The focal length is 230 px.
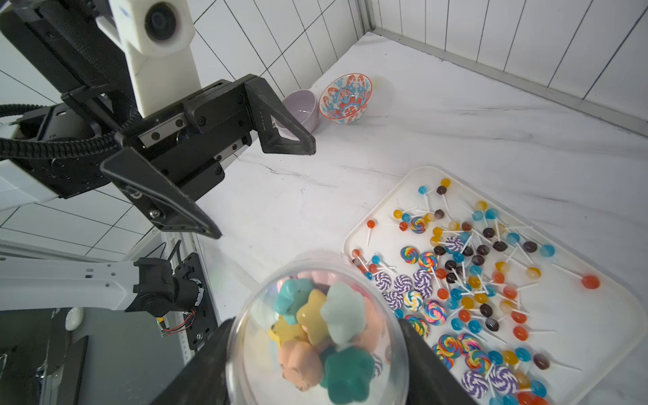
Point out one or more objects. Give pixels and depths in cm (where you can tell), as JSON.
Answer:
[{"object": "patterned bowl", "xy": [345, 98], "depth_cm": 55.1}, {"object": "lilac bowl", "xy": [301, 108]}, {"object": "jar", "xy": [315, 333]}]

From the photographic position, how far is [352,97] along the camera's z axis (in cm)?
54.7

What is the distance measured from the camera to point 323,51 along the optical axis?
2.155ft

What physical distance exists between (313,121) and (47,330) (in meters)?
0.990

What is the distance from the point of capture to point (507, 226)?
1.081ft

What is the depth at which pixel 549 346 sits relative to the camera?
27.0 cm

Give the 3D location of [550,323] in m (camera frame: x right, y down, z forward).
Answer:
(0.288, 0.138, 0.276)

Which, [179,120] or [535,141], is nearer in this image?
[179,120]

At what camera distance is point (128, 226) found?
66.0cm

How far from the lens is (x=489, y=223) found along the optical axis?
340mm

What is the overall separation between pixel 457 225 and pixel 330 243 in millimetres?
214

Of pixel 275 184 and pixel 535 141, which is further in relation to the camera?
pixel 275 184

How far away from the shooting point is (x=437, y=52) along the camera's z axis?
51.8 centimetres

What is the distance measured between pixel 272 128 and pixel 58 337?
0.934 metres

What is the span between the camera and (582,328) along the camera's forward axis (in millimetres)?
265

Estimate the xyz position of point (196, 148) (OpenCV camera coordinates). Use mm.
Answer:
(-98, -41, 188)

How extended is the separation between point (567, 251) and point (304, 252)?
0.387 m

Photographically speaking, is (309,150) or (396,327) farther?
(309,150)
